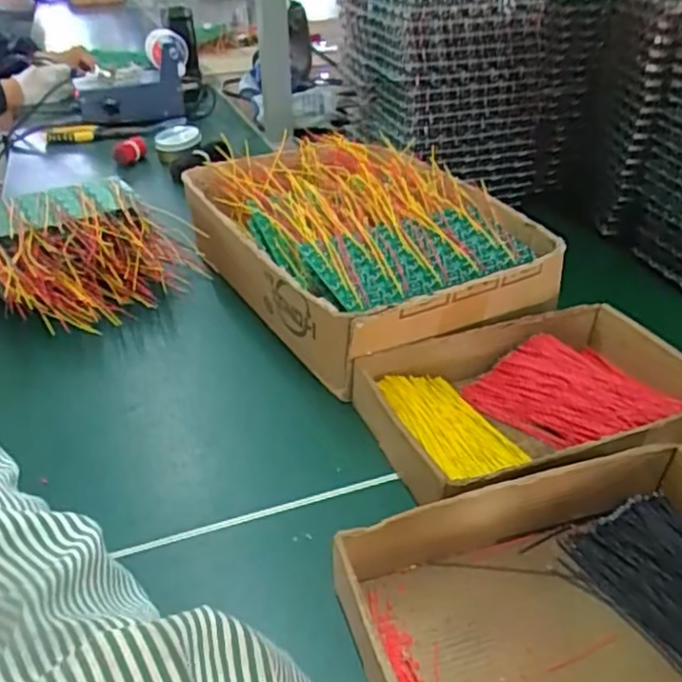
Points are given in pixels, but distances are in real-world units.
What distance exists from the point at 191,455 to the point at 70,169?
0.803 m

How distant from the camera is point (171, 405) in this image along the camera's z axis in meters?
0.555

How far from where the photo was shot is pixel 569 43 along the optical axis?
0.837 m

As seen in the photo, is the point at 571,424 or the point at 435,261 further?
the point at 435,261

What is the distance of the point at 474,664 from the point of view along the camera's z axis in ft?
1.147

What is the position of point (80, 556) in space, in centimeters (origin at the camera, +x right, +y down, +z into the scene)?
(-9.4, 7.8, 24.9)

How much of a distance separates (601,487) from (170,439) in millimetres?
302

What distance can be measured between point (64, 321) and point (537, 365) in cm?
41.9

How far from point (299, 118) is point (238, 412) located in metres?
0.775

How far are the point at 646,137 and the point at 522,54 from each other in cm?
16.4

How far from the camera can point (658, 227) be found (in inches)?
27.78

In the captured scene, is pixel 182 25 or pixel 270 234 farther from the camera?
pixel 182 25

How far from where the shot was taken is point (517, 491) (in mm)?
400

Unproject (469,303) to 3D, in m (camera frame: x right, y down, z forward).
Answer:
(0.099, -0.029, 0.533)

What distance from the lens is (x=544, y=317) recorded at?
1.840 ft

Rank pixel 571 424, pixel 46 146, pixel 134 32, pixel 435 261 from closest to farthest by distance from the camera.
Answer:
pixel 571 424
pixel 435 261
pixel 46 146
pixel 134 32

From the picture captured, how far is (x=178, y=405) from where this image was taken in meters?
0.554

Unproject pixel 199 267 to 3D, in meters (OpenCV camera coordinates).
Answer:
(-0.149, -0.078, 0.729)

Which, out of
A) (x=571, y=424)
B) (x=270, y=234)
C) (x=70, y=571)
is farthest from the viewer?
(x=270, y=234)

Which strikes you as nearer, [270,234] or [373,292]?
[373,292]

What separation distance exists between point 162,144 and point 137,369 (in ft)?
1.897

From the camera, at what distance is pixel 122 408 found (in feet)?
1.817

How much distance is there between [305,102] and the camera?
118.5 centimetres
